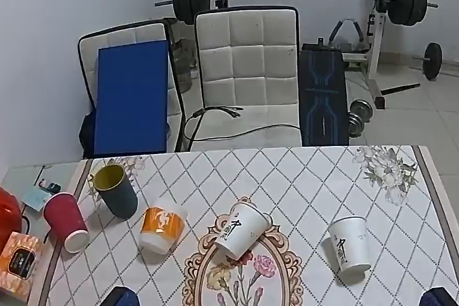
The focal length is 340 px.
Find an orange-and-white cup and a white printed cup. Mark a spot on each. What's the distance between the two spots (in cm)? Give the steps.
Orange-and-white cup: pixel (165, 218), depth ≈ 56.6 cm
White printed cup: pixel (246, 225), depth ≈ 56.4 cm
Gap across the image ≈ 14.6 cm
Depth gap = 56.6 - 56.4 = 0.2 cm
Straight-line distance = √(gap across the image² + depth gap²) = √(14.6² + 0.2²) = 14.6 cm
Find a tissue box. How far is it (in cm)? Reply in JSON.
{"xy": [19, 257], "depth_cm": 52.1}
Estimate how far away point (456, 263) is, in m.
0.568
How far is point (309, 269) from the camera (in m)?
0.575
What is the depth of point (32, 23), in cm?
75.7
